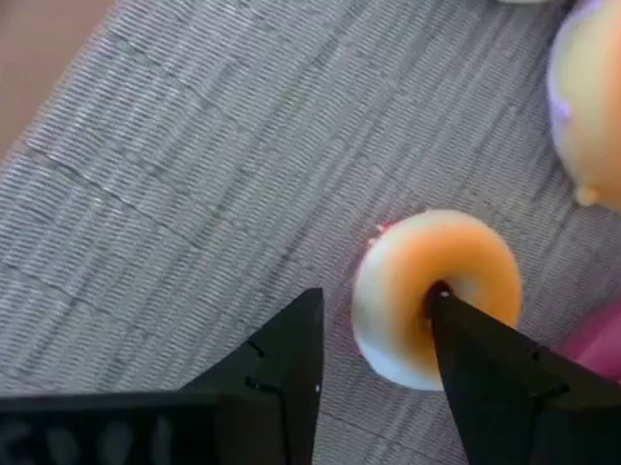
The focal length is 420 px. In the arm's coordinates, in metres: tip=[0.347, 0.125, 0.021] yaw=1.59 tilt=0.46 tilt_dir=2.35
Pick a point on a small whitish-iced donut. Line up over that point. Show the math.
Small whitish-iced donut: at (435, 297)
Going straight down, the gripper lands at: (385, 309)
Error right in the image ≈ 0.011 m
Error up in the image ≈ 0.004 m
Image right, in the arm's axes = (cos(yaw), sin(yaw)) = (cos(1.59), sin(1.59)) = (-0.019, 1.000)
Image up, in the arm's axes = (-sin(yaw), cos(yaw)) = (-1.000, -0.019)
Move = error right * image right + error up * image up = 0.011 * (-0.019, 1.000) + 0.004 * (-1.000, -0.019) = (-0.004, 0.011) m
New position = tip + move = (0.347, 0.125) + (-0.004, 0.011) = (0.343, 0.136) m
Length of the move = sqrt((-0.004)^2 + 0.011^2) = 0.012 m
Lined up to begin with (within 0.02 m)? 0.012 < 0.02, so yes
